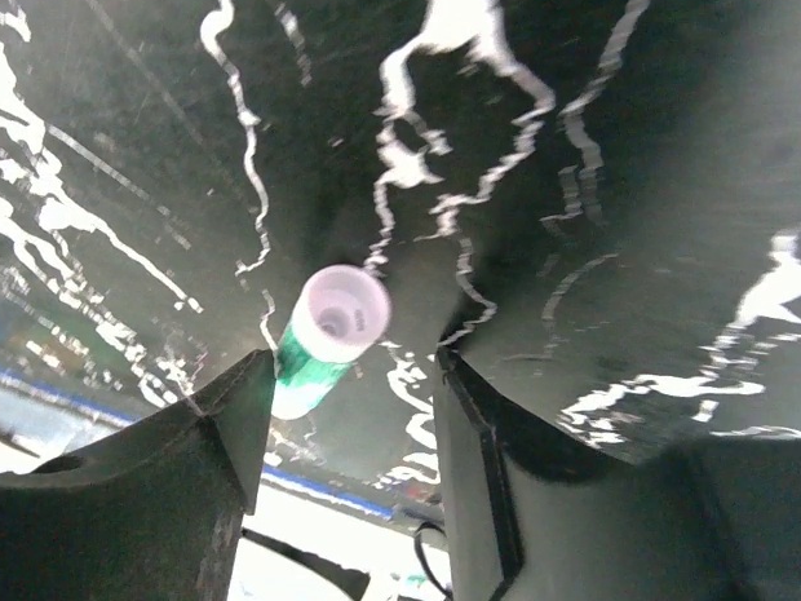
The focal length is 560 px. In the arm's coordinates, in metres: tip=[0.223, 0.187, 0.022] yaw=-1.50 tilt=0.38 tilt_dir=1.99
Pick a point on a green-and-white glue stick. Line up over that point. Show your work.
Green-and-white glue stick: at (339, 322)
Spot straight below the gripper: (350, 362)
Offset right in the picture ≈ -0.002 m
Offset up in the picture ≈ 0.021 m
Picture right, in the arm's axes = (cos(yaw), sin(yaw)) = (cos(-1.50), sin(-1.50)) = (0.071, -0.997)
Picture up, in the arm's axes = (-sin(yaw), cos(yaw)) = (0.997, 0.071)
Move = offset right × picture right + offset up × picture up = -0.002 × (0.071, -0.997) + 0.021 × (0.997, 0.071) = (0.021, 0.003) m
Target = tip + move = (0.223, 0.187) + (0.021, 0.003) = (0.244, 0.190) m
Distance to move = √(0.021² + 0.003²) = 0.021 m
Lined up already (within 0.02 m)? 0.021 ≥ 0.02, so no
